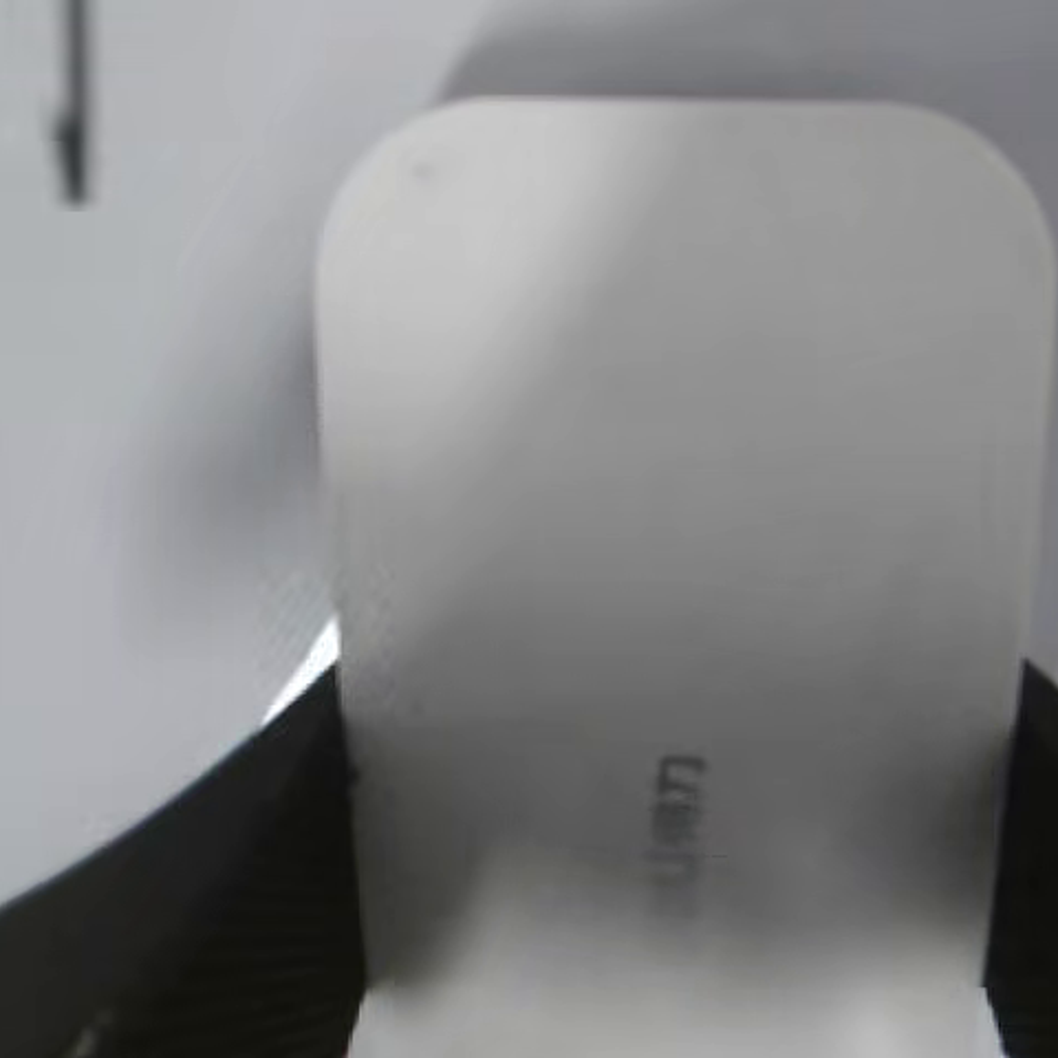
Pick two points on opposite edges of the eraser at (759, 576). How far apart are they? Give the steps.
Physical size ≈ 5.9 cm
Edge pixels: (338, 576), (1032, 576)
Apparent size = 1032 - 338 = 694 px
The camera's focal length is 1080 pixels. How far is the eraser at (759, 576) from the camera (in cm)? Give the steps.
Depth = focal length · physical size / apparent size = 1080 · 5.9 / 694 = 9.2 cm
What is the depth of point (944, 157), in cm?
8.4
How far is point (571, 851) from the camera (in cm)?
9.7
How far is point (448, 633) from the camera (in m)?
0.092
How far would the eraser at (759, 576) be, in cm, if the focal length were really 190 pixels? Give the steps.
Depth = focal length · physical size / apparent size = 190 · 5.9 / 694 = 1.6 cm
